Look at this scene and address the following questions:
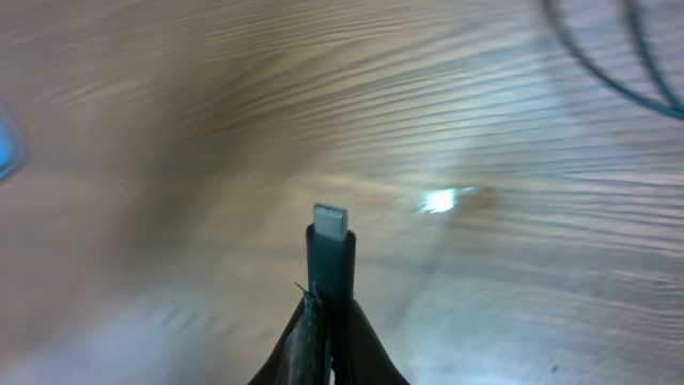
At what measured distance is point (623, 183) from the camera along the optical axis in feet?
0.78

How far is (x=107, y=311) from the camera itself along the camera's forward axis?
46.9 cm

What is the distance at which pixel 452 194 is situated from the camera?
11.11 inches

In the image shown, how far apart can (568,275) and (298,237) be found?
22.7 cm

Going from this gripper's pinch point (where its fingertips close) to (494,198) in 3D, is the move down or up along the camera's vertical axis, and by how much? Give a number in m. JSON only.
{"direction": "up", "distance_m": 0.029}

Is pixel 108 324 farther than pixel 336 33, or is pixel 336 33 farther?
pixel 108 324

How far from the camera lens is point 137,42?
16.44 inches

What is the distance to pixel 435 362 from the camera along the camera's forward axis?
295 millimetres

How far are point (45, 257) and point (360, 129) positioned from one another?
53.2 centimetres

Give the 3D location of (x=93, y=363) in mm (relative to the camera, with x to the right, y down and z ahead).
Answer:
(-348, 244, 487)

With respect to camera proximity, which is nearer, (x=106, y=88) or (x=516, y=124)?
(x=516, y=124)

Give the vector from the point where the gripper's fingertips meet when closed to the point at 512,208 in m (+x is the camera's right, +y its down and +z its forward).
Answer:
(0.133, -0.022, 0.170)

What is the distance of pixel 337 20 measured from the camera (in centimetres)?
31.4

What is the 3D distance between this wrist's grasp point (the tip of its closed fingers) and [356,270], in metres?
0.23

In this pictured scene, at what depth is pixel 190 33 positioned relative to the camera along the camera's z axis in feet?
1.26

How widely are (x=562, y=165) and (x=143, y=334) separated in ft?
1.64

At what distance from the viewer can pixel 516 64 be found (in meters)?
0.26

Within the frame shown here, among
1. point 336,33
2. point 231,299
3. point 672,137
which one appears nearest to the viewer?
point 672,137

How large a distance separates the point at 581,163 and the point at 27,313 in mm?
768

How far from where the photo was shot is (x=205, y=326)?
39.8 cm

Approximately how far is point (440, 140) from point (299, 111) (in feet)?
0.45

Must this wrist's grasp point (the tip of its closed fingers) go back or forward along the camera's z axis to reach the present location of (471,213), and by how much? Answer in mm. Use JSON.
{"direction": "forward", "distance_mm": 182}

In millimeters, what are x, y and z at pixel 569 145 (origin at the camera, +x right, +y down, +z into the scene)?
(166, -32, 248)

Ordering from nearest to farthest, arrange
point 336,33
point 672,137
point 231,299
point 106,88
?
point 672,137
point 336,33
point 231,299
point 106,88

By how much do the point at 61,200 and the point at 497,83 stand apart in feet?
1.90

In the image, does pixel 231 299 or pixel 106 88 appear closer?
pixel 231 299

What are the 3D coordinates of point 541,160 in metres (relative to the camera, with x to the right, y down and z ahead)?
(0.150, -0.022, 0.256)
